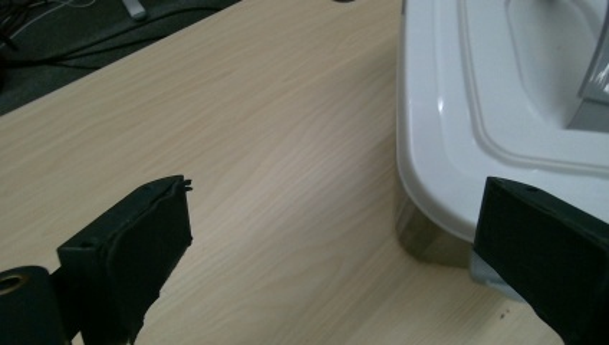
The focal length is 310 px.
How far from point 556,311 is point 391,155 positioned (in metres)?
0.240

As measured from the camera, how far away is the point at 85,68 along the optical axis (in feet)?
4.455

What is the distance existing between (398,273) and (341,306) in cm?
5.2

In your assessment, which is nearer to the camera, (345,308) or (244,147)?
(345,308)

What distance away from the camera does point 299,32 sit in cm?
39.9

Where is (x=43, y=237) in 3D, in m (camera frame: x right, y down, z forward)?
(-0.235, 0.059, 0.278)

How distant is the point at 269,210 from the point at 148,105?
0.196 meters

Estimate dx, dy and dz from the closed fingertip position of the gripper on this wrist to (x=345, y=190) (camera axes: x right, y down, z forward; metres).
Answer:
(0.028, 0.009, 0.171)

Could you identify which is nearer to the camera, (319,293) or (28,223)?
(319,293)

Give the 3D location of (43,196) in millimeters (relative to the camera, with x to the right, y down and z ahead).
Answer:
(-253, 23, 300)

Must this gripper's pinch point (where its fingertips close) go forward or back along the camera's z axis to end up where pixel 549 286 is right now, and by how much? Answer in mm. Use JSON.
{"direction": "back", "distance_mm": 45}

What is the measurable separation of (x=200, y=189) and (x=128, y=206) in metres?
0.230

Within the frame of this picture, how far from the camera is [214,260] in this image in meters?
0.259

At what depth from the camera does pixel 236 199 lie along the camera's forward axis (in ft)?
0.940

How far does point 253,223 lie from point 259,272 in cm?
4.3

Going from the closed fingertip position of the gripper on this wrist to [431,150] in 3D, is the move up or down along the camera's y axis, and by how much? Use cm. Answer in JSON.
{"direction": "up", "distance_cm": 1.9}

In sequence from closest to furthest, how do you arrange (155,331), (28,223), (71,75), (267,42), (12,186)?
(155,331), (28,223), (12,186), (267,42), (71,75)

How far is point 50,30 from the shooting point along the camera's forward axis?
1.504 meters

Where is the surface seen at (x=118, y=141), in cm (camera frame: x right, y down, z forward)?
(-19.7, -3.3, 32.8)

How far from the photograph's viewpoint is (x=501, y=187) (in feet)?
0.262

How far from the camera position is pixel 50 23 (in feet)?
5.035

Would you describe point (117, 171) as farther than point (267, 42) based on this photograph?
No

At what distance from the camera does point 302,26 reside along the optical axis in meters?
0.405

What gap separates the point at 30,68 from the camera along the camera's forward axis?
1.377 metres

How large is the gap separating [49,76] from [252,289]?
161.2 centimetres

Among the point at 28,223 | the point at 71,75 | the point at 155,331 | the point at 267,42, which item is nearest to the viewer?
the point at 155,331

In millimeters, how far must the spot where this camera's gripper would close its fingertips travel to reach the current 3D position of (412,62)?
117
